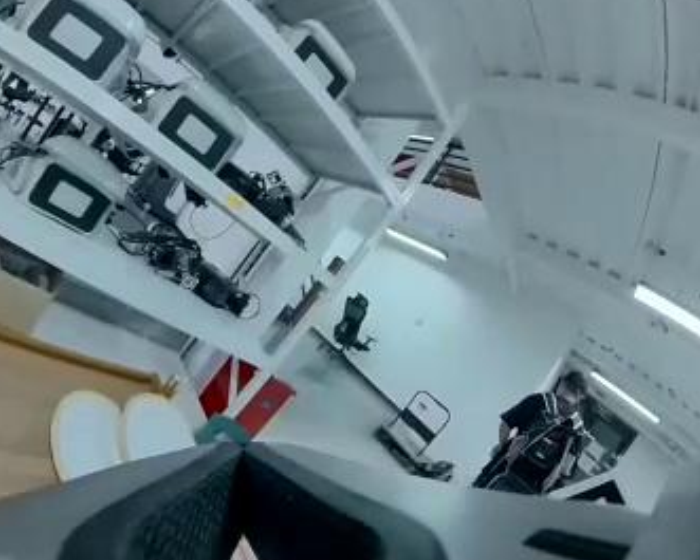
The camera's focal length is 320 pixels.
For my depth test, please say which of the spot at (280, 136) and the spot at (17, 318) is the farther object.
The spot at (280, 136), it's more distant.
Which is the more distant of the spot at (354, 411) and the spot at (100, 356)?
I think the spot at (354, 411).
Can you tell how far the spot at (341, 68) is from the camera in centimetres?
It's about 102.8 cm away.
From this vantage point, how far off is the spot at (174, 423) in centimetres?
Its depth is about 33.4 cm.
